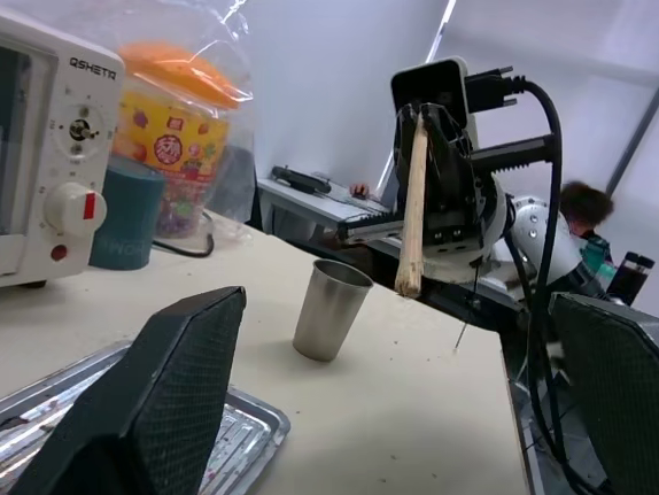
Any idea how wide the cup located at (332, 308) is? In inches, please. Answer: 2.0 in or so.
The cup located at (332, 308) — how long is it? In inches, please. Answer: That's around 4.1 in.
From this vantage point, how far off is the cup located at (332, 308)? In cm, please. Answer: About 42.5 cm.
